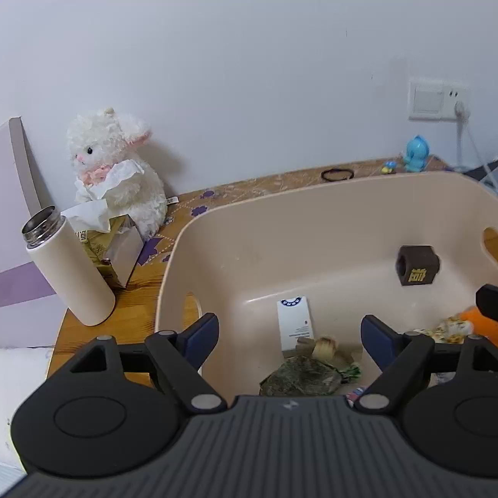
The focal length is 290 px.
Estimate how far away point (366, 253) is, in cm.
31.3
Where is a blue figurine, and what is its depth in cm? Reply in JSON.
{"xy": [415, 153], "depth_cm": 49.6}
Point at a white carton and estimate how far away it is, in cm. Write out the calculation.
Position in the image: (295, 322)
Opposite edges: (279, 326), (311, 321)
Size in pixels = sqrt((311 - 279)^2 + (326 - 321)^2) = 32 px
True size: about 3.2 cm
Depth = focal length * true size / size in pixels = 290 * 3.2 / 32 = 29.0 cm
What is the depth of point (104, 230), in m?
0.336
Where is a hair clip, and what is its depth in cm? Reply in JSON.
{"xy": [325, 347], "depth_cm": 23.4}
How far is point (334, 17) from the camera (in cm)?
37.4
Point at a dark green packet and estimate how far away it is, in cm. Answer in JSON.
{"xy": [302, 379], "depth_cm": 22.2}
